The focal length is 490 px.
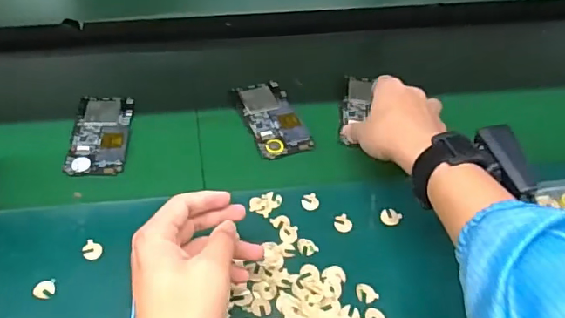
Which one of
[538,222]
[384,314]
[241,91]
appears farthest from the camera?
[241,91]

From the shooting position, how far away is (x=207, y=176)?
539mm

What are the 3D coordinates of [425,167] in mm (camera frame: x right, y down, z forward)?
(117, 7, 433)

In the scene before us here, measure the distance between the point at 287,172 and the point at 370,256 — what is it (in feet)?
0.414

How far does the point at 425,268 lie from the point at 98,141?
1.226ft

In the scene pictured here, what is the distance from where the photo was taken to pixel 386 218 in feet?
1.683

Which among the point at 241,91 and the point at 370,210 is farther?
the point at 241,91

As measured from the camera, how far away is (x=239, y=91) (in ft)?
2.066

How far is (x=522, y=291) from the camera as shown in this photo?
33.2cm

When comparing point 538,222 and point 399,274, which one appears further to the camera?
point 399,274

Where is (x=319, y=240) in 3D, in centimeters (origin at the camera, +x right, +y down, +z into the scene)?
(3.3, 7.9, 48.9)

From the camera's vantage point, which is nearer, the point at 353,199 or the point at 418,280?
the point at 418,280

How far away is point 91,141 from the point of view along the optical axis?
55.2cm

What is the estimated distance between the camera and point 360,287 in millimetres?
460

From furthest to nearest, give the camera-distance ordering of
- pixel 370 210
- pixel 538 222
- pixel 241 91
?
1. pixel 241 91
2. pixel 370 210
3. pixel 538 222

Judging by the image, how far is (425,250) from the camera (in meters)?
0.491

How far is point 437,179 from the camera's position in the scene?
0.418 metres

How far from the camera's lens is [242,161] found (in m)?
0.558

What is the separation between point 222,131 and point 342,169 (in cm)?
14.7

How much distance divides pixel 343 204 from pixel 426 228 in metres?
0.082

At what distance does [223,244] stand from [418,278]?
0.204 meters

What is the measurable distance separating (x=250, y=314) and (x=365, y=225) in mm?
150

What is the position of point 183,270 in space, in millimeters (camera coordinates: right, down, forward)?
(-70, 77, 335)
